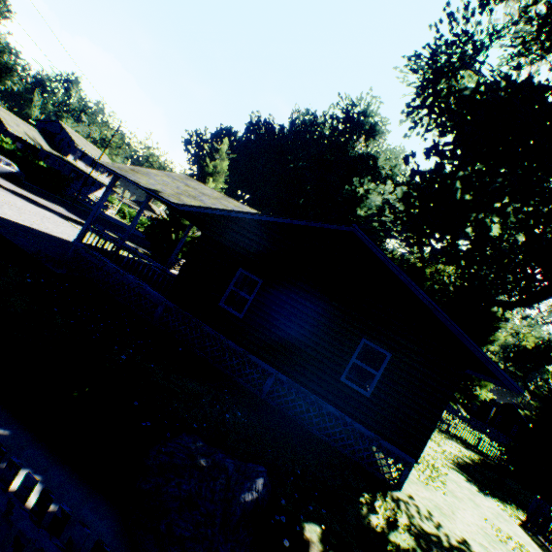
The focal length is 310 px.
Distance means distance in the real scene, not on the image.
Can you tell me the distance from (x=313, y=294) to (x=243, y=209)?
736cm

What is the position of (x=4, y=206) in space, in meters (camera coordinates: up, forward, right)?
(3.95, 16.90, -15.30)

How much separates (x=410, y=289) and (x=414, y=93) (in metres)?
15.8

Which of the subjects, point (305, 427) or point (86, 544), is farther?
point (305, 427)

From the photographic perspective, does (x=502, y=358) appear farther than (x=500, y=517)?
Yes

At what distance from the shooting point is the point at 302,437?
9.56 meters

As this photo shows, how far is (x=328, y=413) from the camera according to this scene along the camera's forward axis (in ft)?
34.6

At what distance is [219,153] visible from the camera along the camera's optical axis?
98.6 ft

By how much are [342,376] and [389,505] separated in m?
3.50

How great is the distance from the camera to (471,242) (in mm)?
12676

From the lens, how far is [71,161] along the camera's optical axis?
50866mm

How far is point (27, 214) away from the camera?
59.4 ft

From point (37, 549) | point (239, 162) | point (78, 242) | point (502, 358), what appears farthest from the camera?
point (502, 358)

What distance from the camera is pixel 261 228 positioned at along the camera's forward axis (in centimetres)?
1169

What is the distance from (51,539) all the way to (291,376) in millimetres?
8897

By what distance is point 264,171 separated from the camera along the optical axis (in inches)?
1877

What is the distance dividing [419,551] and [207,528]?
5527mm

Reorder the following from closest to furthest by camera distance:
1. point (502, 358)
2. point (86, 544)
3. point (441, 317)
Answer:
1. point (86, 544)
2. point (441, 317)
3. point (502, 358)

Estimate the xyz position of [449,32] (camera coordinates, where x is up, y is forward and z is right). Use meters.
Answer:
(12.41, 15.73, 8.81)

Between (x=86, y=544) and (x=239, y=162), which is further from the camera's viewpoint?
(x=239, y=162)

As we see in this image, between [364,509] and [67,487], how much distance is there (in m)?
6.47

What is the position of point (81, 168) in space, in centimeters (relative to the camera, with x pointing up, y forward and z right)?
(1890, 5278, -3399)

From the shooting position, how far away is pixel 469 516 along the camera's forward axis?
1123cm
